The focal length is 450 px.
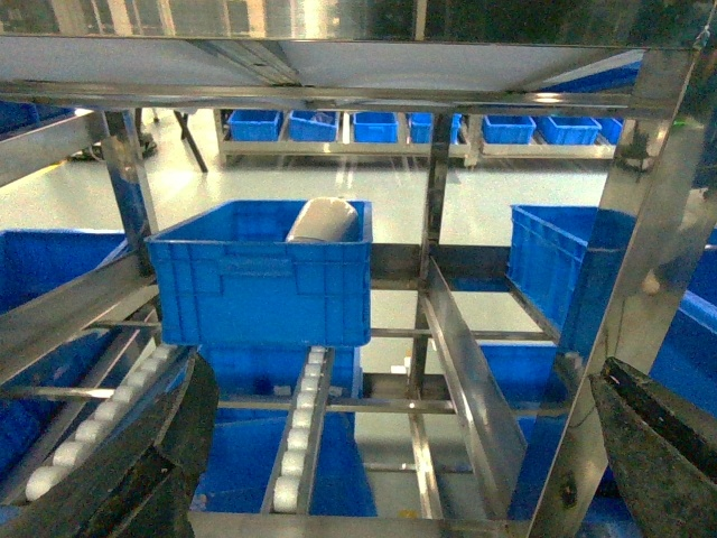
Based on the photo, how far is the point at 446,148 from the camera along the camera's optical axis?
3.029ft

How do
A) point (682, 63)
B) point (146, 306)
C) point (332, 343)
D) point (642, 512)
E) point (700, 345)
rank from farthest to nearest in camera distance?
point (146, 306)
point (332, 343)
point (700, 345)
point (682, 63)
point (642, 512)

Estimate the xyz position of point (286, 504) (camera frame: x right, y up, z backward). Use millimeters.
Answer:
(-76, -210, -416)

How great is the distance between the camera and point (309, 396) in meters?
0.575

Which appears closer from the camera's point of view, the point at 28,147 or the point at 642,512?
the point at 642,512

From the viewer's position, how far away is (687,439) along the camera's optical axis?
7.5 centimetres

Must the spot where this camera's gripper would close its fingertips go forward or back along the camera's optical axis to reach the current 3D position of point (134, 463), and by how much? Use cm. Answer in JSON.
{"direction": "back", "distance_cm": 2.8}

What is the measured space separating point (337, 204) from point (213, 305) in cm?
39.1

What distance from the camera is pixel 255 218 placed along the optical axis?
103.0 cm

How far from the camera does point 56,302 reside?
2.530ft

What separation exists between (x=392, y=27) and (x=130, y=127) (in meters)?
0.910

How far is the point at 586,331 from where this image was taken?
0.255 m

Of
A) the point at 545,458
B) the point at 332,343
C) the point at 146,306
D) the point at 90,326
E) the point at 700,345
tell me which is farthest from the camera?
the point at 146,306

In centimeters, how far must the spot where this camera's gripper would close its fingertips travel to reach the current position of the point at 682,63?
18.5

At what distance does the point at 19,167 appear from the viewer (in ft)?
2.347

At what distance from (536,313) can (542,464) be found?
1.994 ft

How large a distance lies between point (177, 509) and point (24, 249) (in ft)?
4.469

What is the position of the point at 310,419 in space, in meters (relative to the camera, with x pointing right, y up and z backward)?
(-0.067, -0.166, -0.532)

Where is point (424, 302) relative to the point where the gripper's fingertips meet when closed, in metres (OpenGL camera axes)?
(0.116, -0.027, -0.895)

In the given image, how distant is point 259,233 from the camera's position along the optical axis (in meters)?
1.038

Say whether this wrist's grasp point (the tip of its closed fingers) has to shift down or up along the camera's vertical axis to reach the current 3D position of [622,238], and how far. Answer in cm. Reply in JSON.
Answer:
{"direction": "up", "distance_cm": 4.3}

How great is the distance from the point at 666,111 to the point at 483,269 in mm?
884

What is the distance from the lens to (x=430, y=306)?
95.7cm

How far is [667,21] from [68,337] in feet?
2.891

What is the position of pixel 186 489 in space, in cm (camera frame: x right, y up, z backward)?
(-3.5, -4.1, -8.7)

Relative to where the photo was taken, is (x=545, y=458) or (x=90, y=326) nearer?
(x=545, y=458)

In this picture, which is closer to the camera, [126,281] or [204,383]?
[204,383]
